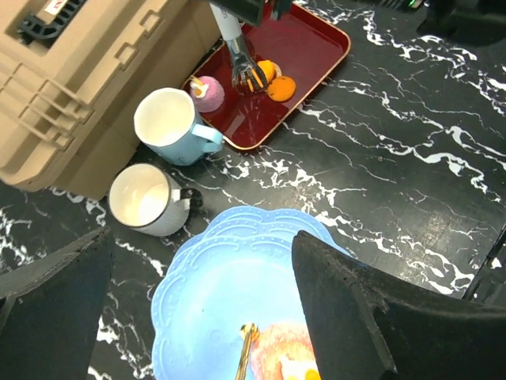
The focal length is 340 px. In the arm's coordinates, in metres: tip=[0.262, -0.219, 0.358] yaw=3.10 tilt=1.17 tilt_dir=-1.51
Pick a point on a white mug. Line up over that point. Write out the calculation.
White mug: pixel (151, 205)
Going straight down, the gripper lands at: (240, 259)
Gap right in the picture: about -0.128 m
Gap up in the picture: about 0.081 m
Picture right, in the arm's axes = (cos(yaw), sin(yaw)) = (cos(3.10), sin(3.10)) = (-0.999, 0.042)
Picture up, in the arm's axes = (-sin(yaw), cos(yaw)) = (-0.042, -0.999)
Move = gap right * picture right + gap up * picture up = -0.128 * (-0.999, 0.042) + 0.081 * (-0.042, -0.999) = (0.124, -0.086) m
Target = tip + move = (0.262, -0.219) + (0.124, -0.086) = (0.386, -0.305) m
Length of the move = sqrt(0.124^2 + (-0.086)^2) = 0.151 m
Already lined up (within 0.02 m)? 0.151 >= 0.02, so no
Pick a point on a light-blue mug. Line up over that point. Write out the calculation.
Light-blue mug: pixel (172, 131)
Going straight down, the gripper lands at: (240, 259)
Gap right in the picture: about -0.097 m
Gap up in the picture: about 0.173 m
Picture right, in the arm's axes = (cos(yaw), sin(yaw)) = (cos(3.10), sin(3.10)) = (-0.999, 0.042)
Picture up, in the arm's axes = (-sin(yaw), cos(yaw)) = (-0.042, -0.999)
Move = gap right * picture right + gap up * picture up = -0.097 * (-0.999, 0.042) + 0.173 * (-0.042, -0.999) = (0.090, -0.177) m
Target = tip + move = (0.262, -0.219) + (0.090, -0.177) = (0.352, -0.396) m
Length of the move = sqrt(0.090^2 + (-0.177)^2) = 0.199 m
Already lined up (within 0.02 m)? 0.199 >= 0.02, so no
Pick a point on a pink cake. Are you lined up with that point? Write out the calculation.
Pink cake: pixel (207, 95)
Going straight down, the gripper lands at: (240, 259)
Gap right in the picture: about -0.069 m
Gap up in the picture: about 0.266 m
Picture right, in the arm's axes = (cos(yaw), sin(yaw)) = (cos(3.10), sin(3.10)) = (-0.999, 0.042)
Picture up, in the arm's axes = (-sin(yaw), cos(yaw)) = (-0.042, -0.999)
Move = gap right * picture right + gap up * picture up = -0.069 * (-0.999, 0.042) + 0.266 * (-0.042, -0.999) = (0.058, -0.269) m
Target = tip + move = (0.262, -0.219) + (0.058, -0.269) = (0.320, -0.488) m
Length of the move = sqrt(0.058^2 + (-0.269)^2) = 0.275 m
Lined up (within 0.02 m)? 0.275 >= 0.02, so no
